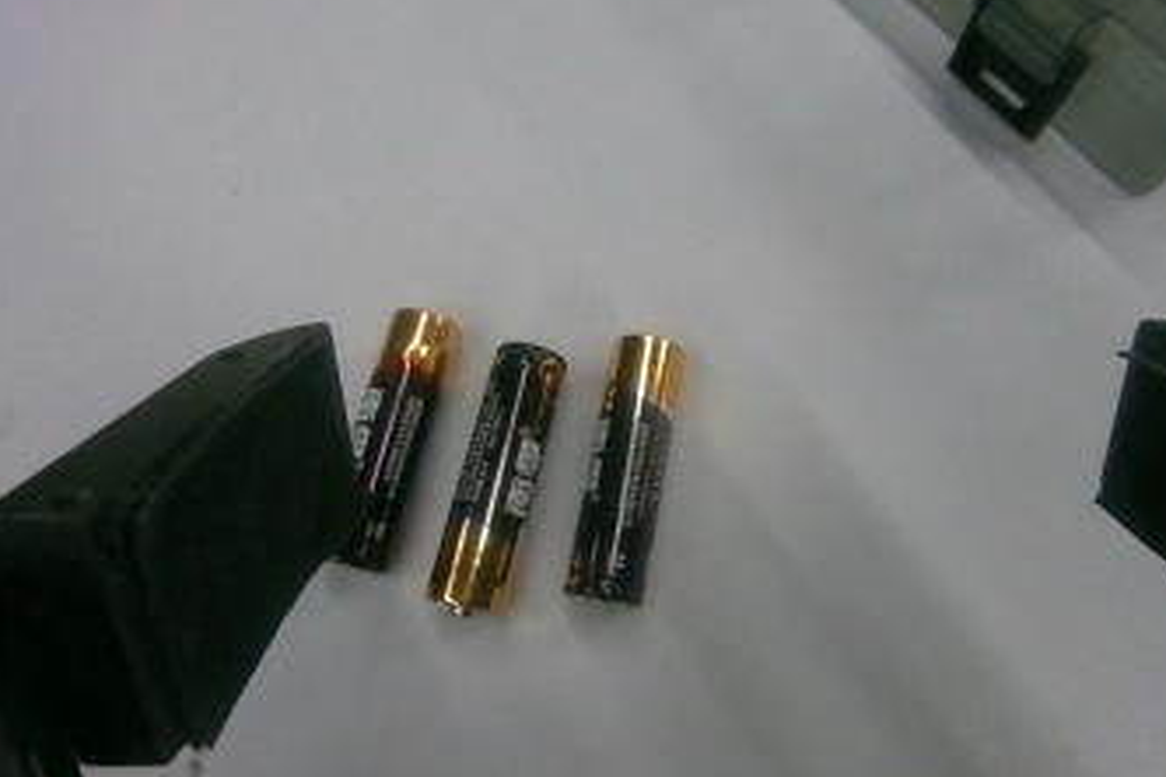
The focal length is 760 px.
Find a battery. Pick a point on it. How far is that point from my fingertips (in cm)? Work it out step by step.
Where the fingertips would meet: at (731, 408), depth ≈ 11.2 cm
Battery: at (467, 586), depth ≈ 12.8 cm
Ahead = object depth - fingertip depth = 12.8 - 11.2 = 1.6 cm
Right of the fingertips ≈ -4.3 cm
Down from the fingertips ≈ 3.1 cm
Distance = √(ahead² + right² + down²) = √(1.6² + (-4.3)² + 3.1²) = 5.5 cm
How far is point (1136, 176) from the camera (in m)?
0.163
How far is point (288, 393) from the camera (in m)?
0.076
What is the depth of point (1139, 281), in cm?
15.9
